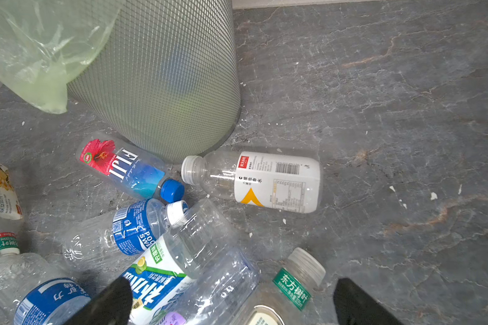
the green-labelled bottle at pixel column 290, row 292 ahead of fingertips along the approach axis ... 3 inches
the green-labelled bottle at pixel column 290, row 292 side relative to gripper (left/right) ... right
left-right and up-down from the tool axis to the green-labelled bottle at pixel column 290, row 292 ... right: 2 inches; down: 5 inches
